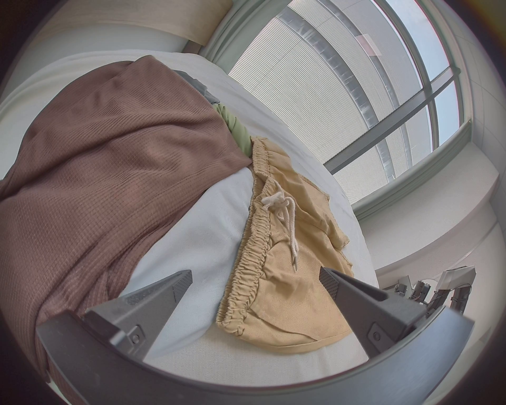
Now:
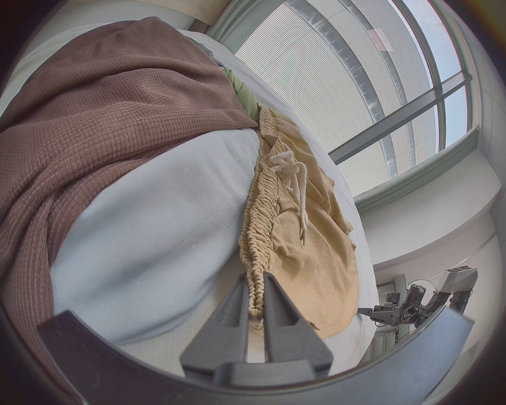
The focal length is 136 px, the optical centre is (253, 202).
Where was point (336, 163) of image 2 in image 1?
[333, 172]
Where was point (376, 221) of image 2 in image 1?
[376, 226]
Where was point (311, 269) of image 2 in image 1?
[305, 289]
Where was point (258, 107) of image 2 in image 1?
[251, 142]
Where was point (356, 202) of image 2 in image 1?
[356, 209]
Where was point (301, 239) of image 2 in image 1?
[293, 265]
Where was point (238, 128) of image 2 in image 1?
[234, 172]
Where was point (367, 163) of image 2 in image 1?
[364, 168]
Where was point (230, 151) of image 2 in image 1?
[228, 201]
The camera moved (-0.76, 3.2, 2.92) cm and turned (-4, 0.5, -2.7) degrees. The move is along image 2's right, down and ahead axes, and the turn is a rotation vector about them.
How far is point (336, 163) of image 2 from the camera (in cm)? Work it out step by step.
Match in image 1: (333, 172)
Lens distortion: too large to triangulate
Depth ~ 129.9 cm
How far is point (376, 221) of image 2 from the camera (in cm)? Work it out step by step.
Match in image 1: (376, 226)
Lens distortion: too large to triangulate
Depth ~ 150.3 cm
